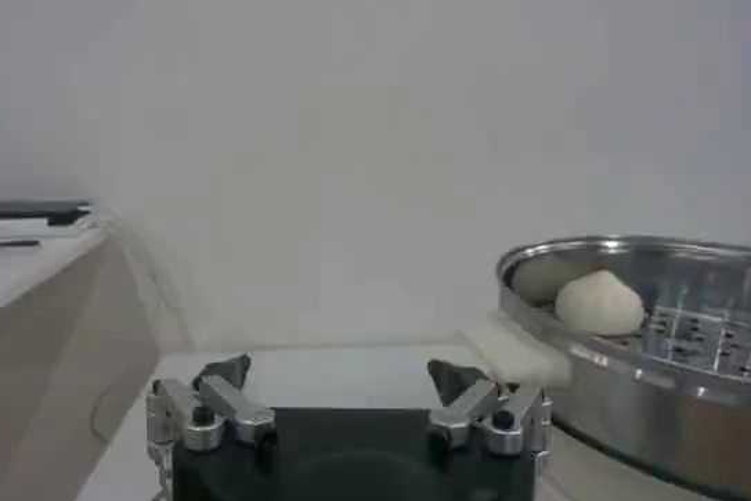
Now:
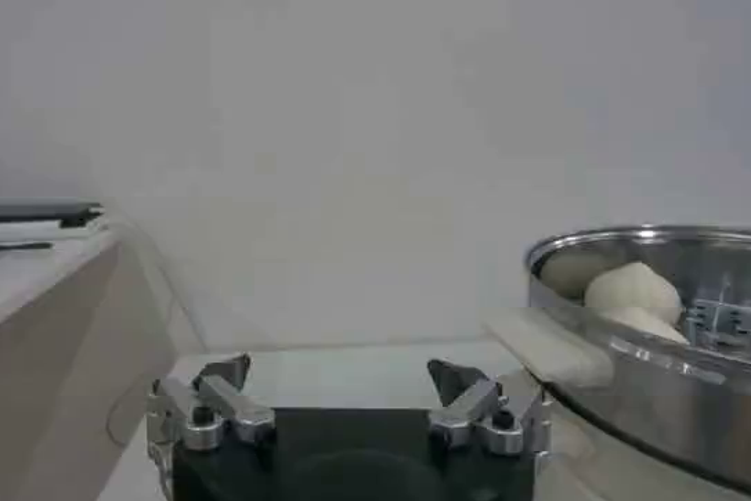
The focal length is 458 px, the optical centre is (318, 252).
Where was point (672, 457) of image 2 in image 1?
[623, 455]
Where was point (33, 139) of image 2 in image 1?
[23, 137]
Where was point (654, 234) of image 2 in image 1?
[619, 244]
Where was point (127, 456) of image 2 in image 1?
[110, 453]
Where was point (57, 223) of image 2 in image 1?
[45, 221]
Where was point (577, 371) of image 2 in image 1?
[539, 374]
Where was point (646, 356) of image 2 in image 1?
[604, 362]
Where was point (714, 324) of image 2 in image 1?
[673, 331]
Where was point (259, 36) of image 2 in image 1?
[249, 43]
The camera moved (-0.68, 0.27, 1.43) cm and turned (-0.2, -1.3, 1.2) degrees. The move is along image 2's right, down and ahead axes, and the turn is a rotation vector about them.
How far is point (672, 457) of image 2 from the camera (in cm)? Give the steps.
In image 1: (623, 455)
Lens distortion: small
Corrected for the turn = (623, 455) rotated by (0.2, 1.3, -1.2) degrees = (642, 450)
Parallax in x = 642 − 672 = -30 px
Pixels from centre = 642 − 318 = 324 px
Depth = (focal length × move right − pixels from centre × move ahead) / parallax = (458 × (-0.68) − 324 × 1.43) / (-30) = (-311.44 − 463.32) / (-30) = -774.76 / (-30) = 25.8 cm
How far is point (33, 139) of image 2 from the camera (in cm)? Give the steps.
In image 1: (23, 137)
Lens distortion: small
Corrected for the turn = (23, 137) rotated by (0.2, 1.3, -1.2) degrees = (35, 143)
Parallax in y = 143 − 139 = 4 px, too small to triangulate
Depth ≈ 63.7 cm
